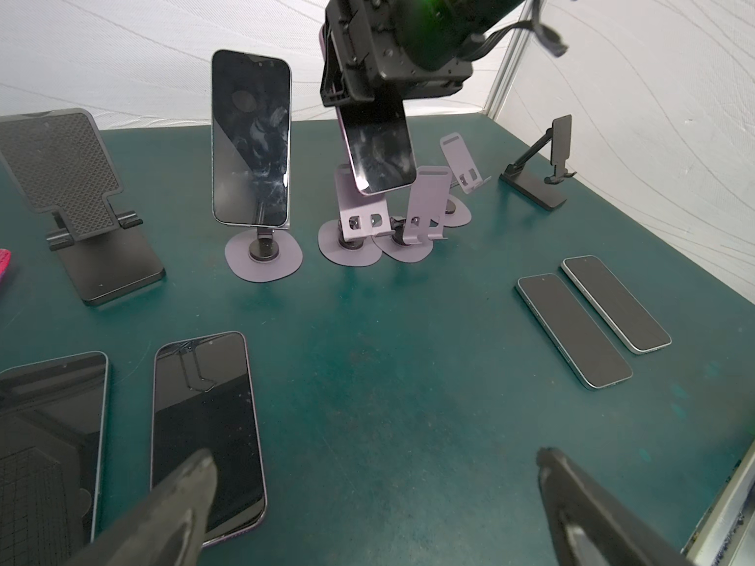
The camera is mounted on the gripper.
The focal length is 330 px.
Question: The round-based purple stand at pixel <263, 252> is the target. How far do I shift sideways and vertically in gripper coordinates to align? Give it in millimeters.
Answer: 123 left, 54 down

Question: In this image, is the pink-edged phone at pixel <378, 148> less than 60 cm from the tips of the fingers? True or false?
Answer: True

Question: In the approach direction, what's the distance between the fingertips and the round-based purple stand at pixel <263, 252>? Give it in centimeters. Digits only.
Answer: 29.5

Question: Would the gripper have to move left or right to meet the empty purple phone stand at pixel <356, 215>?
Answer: left

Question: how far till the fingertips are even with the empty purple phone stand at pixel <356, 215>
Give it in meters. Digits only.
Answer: 0.304

